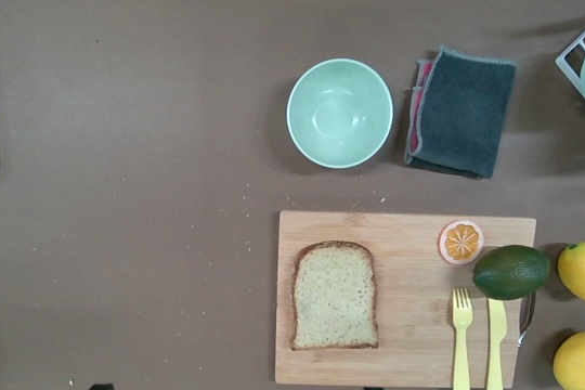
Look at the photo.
To place the pale green bowl near (340, 102) at the grey cloth near (458, 113), the robot would have to move it horizontally to the right in the image.
Seen from the camera, the offset of the cutting board near (413, 356) from the grey cloth near (458, 113) is 1.3 in left, 12.2 in down and 2.5 in forward.
The vertical direction in the picture that takes the pale green bowl near (340, 102) to the cutting board near (413, 356) is down.
